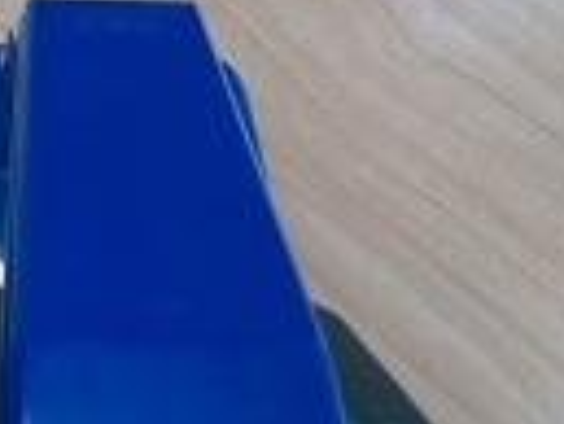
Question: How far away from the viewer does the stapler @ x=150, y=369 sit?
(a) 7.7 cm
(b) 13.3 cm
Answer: (a)

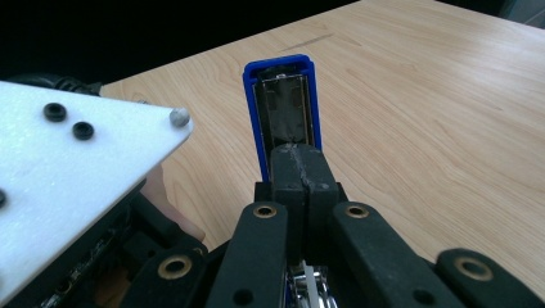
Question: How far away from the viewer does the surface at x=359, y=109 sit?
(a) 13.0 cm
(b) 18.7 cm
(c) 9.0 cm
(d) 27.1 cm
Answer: (d)

